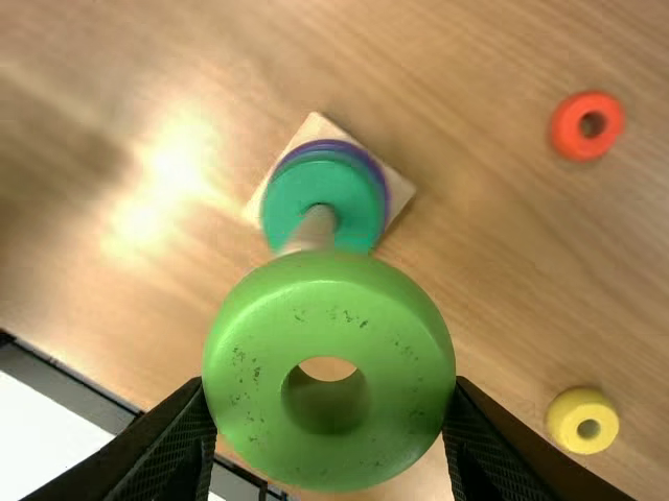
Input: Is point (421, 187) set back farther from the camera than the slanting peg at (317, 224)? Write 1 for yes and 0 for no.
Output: 1
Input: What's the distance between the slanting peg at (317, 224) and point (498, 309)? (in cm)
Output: Approximately 19.1 cm
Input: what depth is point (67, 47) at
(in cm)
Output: Approximately 26.9 cm
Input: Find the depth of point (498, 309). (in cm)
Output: Approximately 30.0 cm
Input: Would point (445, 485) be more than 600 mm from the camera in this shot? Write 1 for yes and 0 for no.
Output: 0
